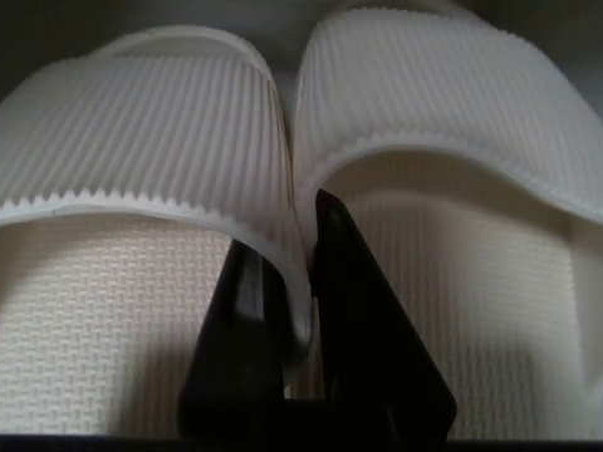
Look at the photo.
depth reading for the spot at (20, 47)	189 millimetres
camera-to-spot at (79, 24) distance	199 millimetres
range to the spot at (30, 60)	187 millimetres
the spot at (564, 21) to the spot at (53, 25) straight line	242 millimetres
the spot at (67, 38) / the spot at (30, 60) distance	21 millimetres
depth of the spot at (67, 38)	194 millimetres
